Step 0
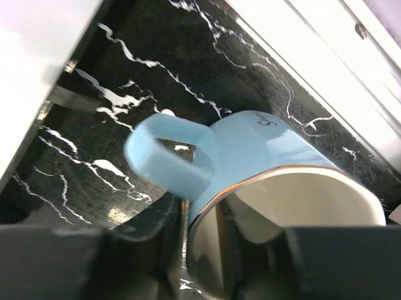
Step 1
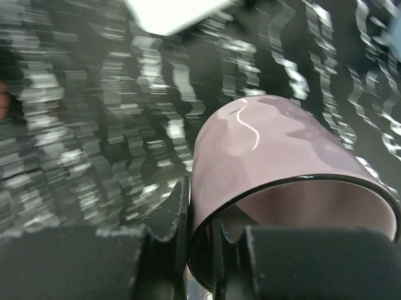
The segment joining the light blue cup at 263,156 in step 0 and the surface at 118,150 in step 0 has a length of 0.137 m.
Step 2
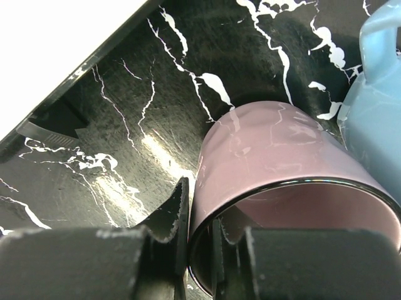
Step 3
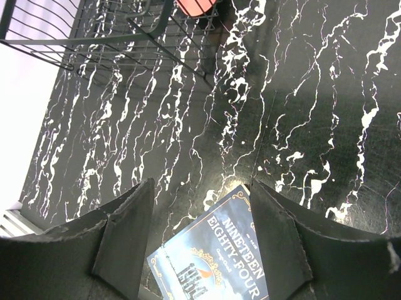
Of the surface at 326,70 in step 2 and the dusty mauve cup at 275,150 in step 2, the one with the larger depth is the surface at 326,70 in step 2.
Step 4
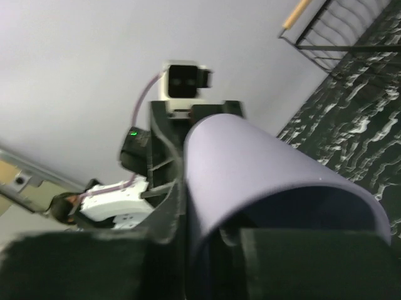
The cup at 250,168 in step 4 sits 0.094 m from the camera.
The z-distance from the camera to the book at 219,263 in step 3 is 0.354 m.
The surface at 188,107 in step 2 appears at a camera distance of 0.167 m.
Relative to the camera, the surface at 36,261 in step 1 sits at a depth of 0.031 m.
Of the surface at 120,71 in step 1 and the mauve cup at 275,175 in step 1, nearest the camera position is the mauve cup at 275,175 in step 1.
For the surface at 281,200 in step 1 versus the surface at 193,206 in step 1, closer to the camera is the surface at 193,206 in step 1.
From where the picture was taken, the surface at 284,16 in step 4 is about 0.643 m away.
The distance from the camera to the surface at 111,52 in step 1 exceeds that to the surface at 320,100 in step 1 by 0.059 m.
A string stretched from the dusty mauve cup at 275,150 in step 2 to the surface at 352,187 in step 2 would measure 0.031 m.
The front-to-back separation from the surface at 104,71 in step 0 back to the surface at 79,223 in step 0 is 0.057 m.
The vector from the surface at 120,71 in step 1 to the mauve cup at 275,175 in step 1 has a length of 0.349 m.
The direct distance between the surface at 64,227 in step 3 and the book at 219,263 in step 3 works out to 0.313 m.
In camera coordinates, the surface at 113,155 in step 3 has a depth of 0.510 m.
